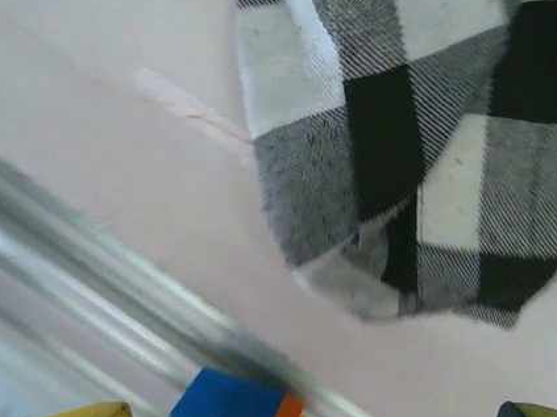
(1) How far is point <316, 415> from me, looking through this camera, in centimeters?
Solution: It's about 21.4cm away.
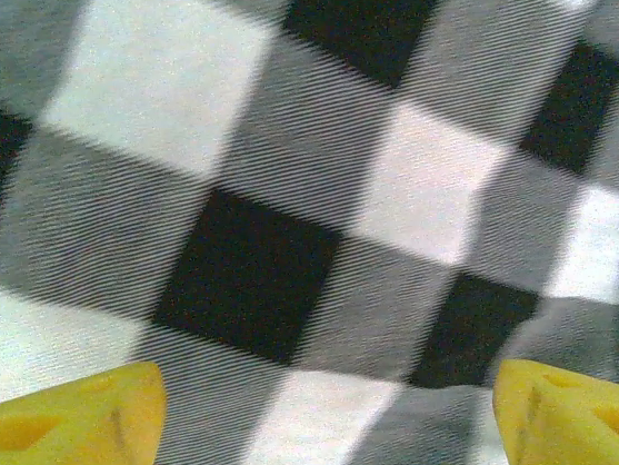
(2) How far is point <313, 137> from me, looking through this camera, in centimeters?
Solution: It's about 11.6cm away.
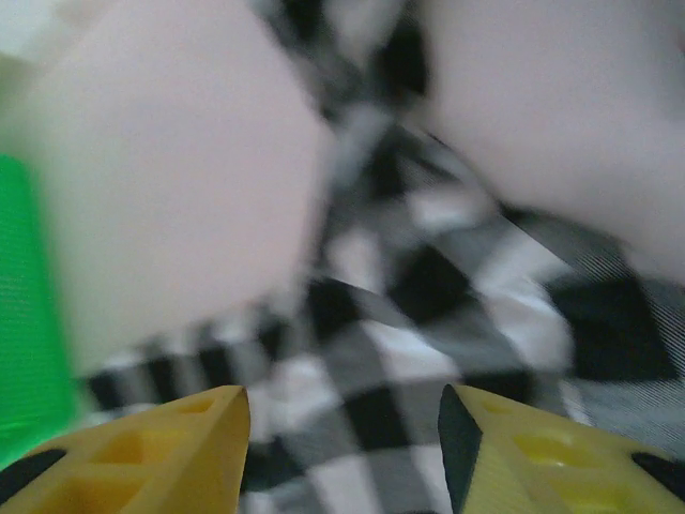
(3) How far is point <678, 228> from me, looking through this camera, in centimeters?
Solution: It's about 16.9cm away.
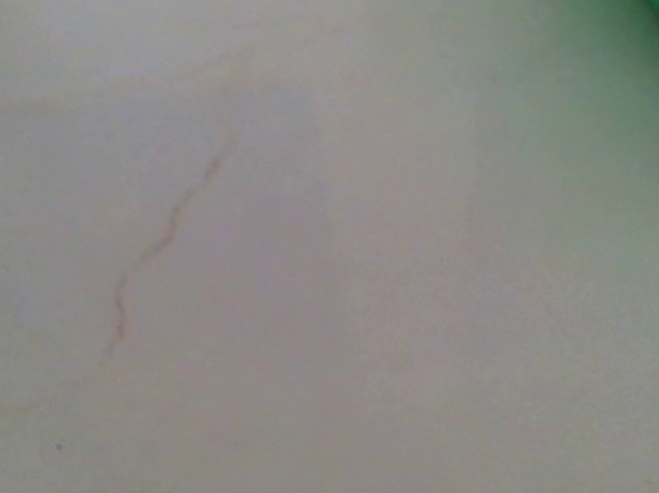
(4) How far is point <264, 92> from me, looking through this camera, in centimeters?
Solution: It's about 27.7cm away.
